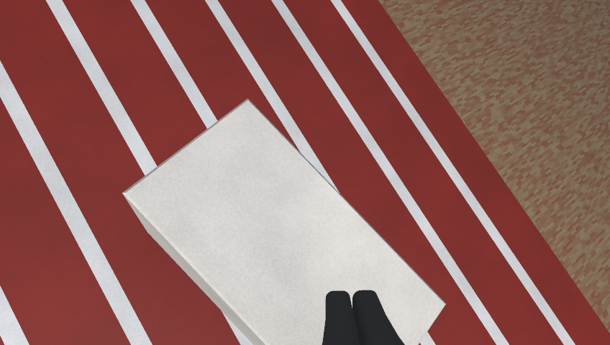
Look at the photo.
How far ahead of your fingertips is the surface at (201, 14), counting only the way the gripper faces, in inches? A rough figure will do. 7 in
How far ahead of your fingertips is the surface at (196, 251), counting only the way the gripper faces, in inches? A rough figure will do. 1 in
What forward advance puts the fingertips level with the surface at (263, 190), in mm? 38 mm
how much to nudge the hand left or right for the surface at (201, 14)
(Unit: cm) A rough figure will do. Left 8 cm
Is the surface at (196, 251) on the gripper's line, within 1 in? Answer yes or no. No
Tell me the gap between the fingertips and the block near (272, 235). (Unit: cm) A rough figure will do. 4 cm
